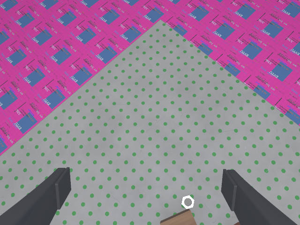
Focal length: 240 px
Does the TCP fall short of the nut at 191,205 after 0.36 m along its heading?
No.

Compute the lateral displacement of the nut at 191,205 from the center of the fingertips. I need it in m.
Right by 0.072 m.

